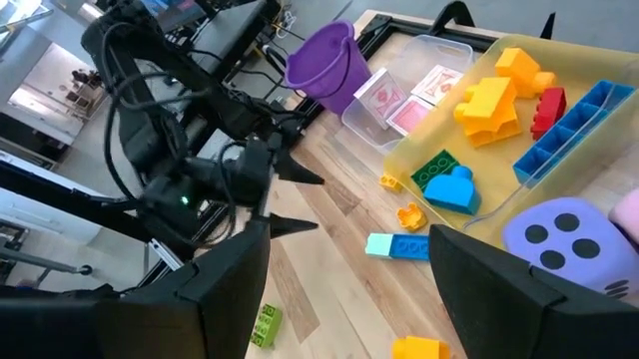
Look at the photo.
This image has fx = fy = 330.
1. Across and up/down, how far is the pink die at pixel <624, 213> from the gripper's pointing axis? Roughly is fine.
right by 0.23 m and down by 0.06 m
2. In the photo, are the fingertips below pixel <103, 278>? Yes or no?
no
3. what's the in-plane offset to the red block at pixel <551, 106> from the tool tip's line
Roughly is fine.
right by 0.27 m and up by 0.00 m
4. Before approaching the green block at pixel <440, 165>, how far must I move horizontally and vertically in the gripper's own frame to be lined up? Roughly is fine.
right by 0.16 m and down by 0.08 m
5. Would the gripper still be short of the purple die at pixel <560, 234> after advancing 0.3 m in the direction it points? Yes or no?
no
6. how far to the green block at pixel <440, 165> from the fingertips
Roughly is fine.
0.38 m
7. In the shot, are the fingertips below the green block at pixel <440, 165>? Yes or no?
yes
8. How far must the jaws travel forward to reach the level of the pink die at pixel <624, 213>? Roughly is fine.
0.14 m
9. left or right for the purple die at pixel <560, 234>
right
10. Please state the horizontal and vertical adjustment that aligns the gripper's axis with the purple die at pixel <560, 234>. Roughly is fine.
right by 0.20 m and down by 0.08 m
